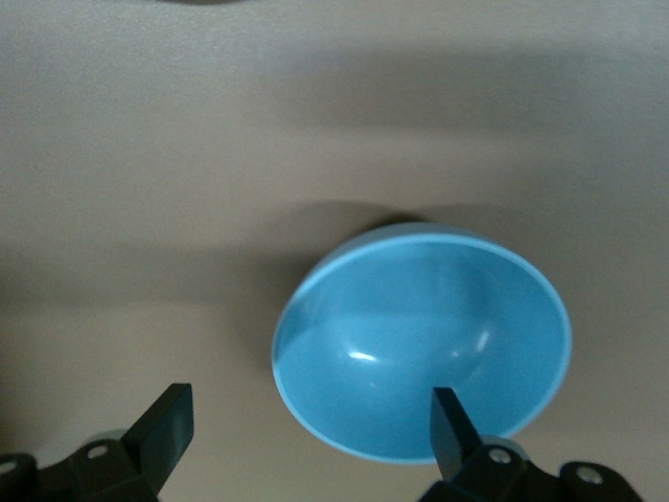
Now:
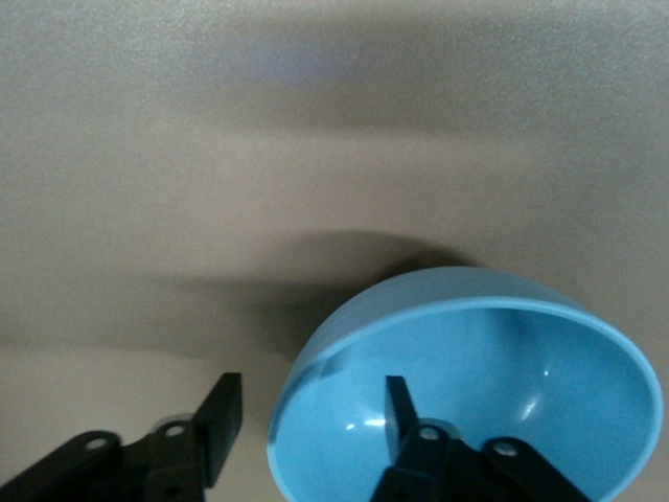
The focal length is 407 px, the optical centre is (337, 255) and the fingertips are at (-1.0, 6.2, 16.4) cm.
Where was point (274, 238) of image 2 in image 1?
[279, 208]
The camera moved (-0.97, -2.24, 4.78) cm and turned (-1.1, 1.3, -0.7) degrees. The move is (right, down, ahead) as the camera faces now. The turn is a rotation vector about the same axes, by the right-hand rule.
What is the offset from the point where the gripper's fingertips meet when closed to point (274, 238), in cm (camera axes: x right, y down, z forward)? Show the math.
Match in image 1: (279, 208)
Lens distortion: small
With the camera's turn undone = (279, 208) rotated by (1.1, -1.3, 0.7) degrees = (270, 199)
Shift in y = 199 - 238 = -39 px
Pixels from centre = 199 - 255 = -56 px
Depth = (focal length * move down - pixels from centre * move ahead) / shift = (407 * (-2.24) - (-56) * 4.78) / (-39) = (-911.68 - (-267.68)) / (-39) = -644 / (-39) = 16.5 cm
Right of the camera = (x - centre x) * depth / focal length = (274 - 337) * 16.5 / 407 = -2.6 cm
Down from the camera = (y - centre y) * depth / focal length = (238 - 255) * 16.5 / 407 = -0.7 cm
Offset = (right, down, depth) - fingertips = (-2.6, -0.7, 16.5) - (-1.0, 6.2, 16.4) = (-1.6, -6.9, 0.1) cm
Would the fingertips close on that exact spot? no
